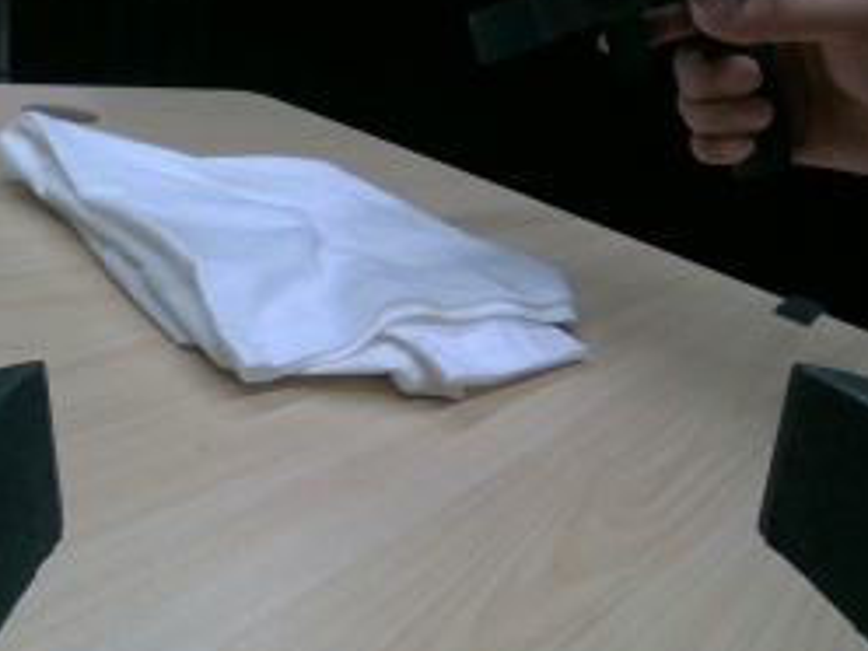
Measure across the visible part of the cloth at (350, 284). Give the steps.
Physical size: about 22.8 cm
Edge pixels: (75, 230), (573, 329)
Size in the image = sqrt((573 - 75)^2 + (329 - 230)^2) = 508 px
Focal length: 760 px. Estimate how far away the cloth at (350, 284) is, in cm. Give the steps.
Depth = focal length * physical size / size in the image = 760 * 22.8 / 508 = 34.1 cm
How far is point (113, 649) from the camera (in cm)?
15.5
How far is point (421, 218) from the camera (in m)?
0.419
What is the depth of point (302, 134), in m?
0.608
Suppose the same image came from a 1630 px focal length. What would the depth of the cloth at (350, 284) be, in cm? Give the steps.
Depth = focal length * physical size / size in the image = 1630 * 22.8 / 508 = 73.2 cm
